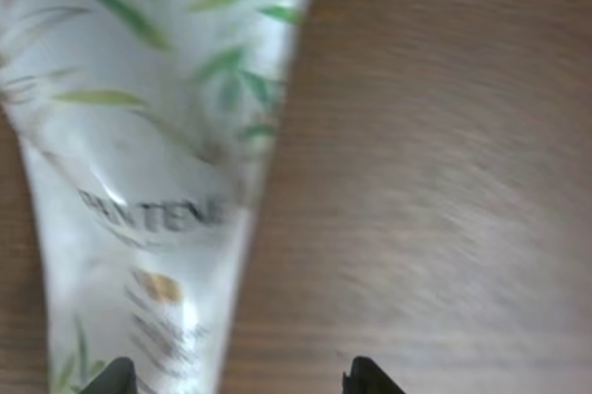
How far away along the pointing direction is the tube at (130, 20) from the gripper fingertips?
0.037 m.
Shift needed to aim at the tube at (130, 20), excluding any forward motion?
Left by 0.021 m, then up by 0.062 m.
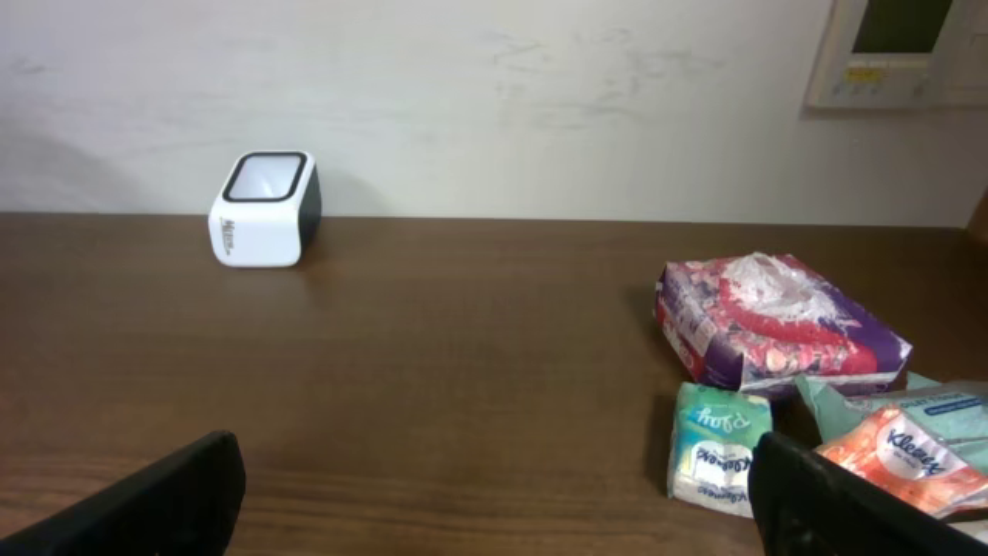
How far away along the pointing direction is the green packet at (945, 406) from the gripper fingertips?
0.151 m.
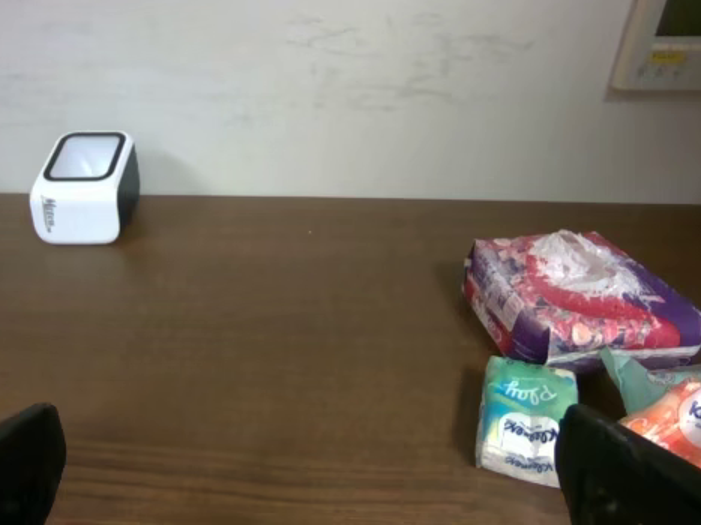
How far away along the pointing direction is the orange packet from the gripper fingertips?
0.118 m.
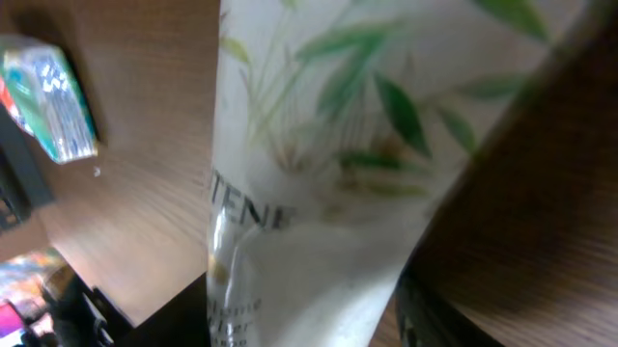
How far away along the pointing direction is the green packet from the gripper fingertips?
0.125 m.
